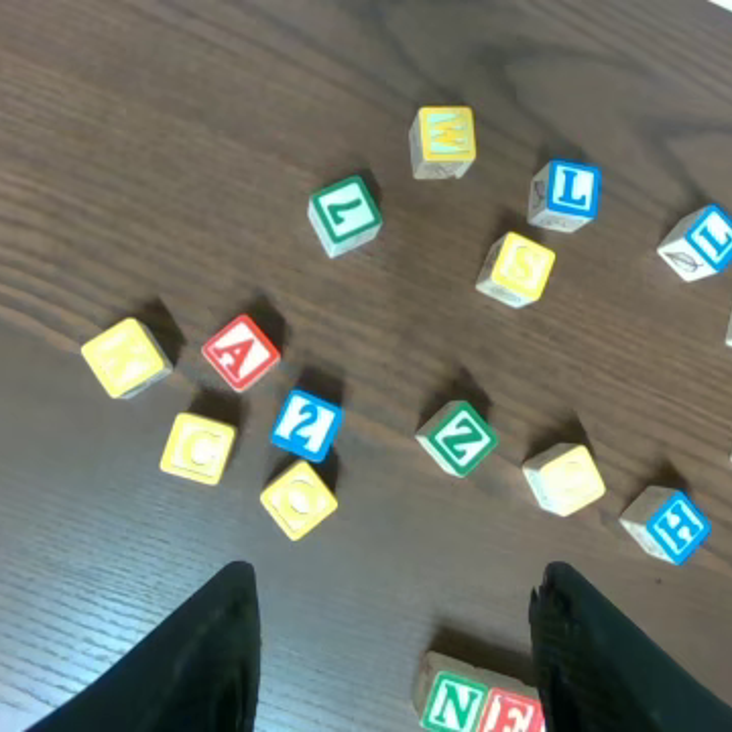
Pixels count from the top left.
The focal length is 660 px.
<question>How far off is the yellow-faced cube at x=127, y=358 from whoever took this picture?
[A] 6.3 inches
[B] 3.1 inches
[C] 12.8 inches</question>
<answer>C</answer>
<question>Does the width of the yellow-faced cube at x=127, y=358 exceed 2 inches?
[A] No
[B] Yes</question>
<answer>A</answer>
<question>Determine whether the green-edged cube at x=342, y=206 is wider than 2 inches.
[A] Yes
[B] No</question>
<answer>B</answer>
